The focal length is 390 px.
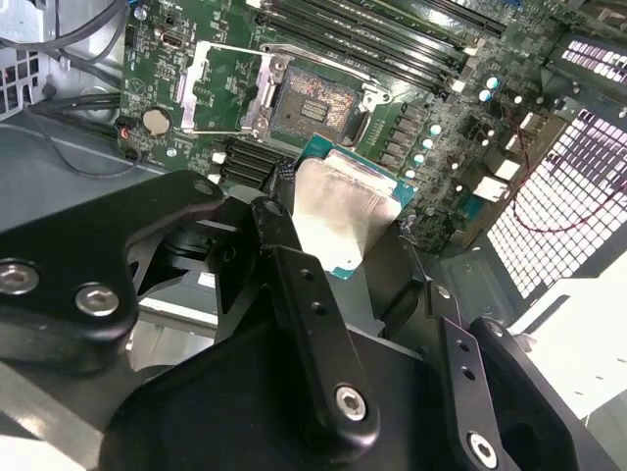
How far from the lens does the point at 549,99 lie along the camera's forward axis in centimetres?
28.1

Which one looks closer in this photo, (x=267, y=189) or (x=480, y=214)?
(x=267, y=189)

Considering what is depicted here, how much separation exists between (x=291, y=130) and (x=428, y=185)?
12.6 centimetres

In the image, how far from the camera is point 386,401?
0.07 meters

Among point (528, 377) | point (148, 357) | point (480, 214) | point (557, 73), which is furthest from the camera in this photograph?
point (148, 357)

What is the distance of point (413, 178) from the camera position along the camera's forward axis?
0.33m

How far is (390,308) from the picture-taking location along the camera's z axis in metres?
0.13

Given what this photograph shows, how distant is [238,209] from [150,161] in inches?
9.77

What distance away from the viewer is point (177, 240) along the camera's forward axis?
101mm

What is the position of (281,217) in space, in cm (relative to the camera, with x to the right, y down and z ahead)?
(-0.8, -0.5, 11.0)

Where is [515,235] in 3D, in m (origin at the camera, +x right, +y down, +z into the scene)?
(0.149, 0.002, 0.283)

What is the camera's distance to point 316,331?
0.07 meters

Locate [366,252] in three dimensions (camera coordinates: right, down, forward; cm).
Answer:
(2.2, 0.8, 15.8)

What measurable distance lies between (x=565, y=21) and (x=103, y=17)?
11.15 inches

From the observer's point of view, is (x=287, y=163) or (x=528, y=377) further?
(x=287, y=163)

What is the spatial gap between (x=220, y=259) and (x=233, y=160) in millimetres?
226

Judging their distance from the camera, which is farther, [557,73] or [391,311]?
[557,73]

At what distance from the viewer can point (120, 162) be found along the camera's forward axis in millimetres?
316

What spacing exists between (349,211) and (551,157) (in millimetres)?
202

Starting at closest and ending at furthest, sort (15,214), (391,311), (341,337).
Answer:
(341,337) < (391,311) < (15,214)

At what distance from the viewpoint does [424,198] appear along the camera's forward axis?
1.119ft

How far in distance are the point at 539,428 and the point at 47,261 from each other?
10.5 centimetres

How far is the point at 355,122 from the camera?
301 mm
